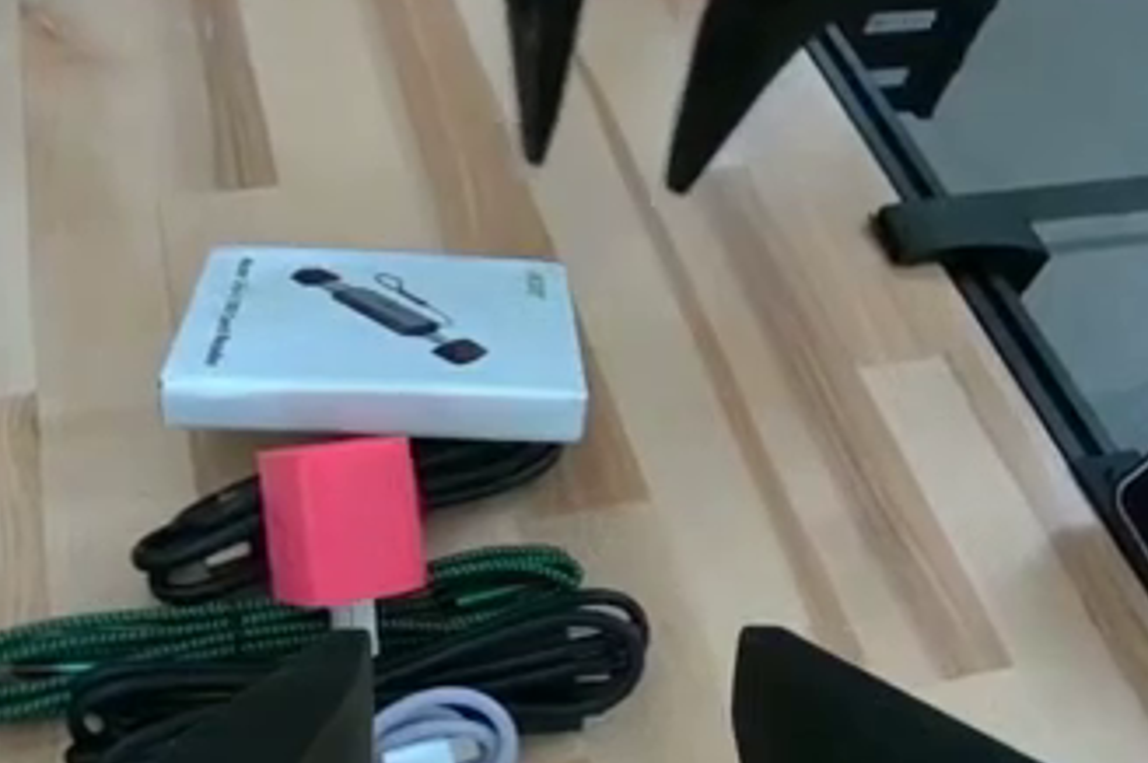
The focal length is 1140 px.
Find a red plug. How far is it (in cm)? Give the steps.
Position in the image: (341, 509)
Opposite edges: (271, 551), (420, 533)
Span in the image = √((420 - 271)² + (551 - 533)²) = 150 px
Actual span ≈ 3.7 cm
Distance = focal length · actual span / span in the image = 1140 · 3.7 / 150 = 28.1 cm
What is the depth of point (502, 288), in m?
0.355
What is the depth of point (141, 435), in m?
0.344
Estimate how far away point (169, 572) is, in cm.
30.5
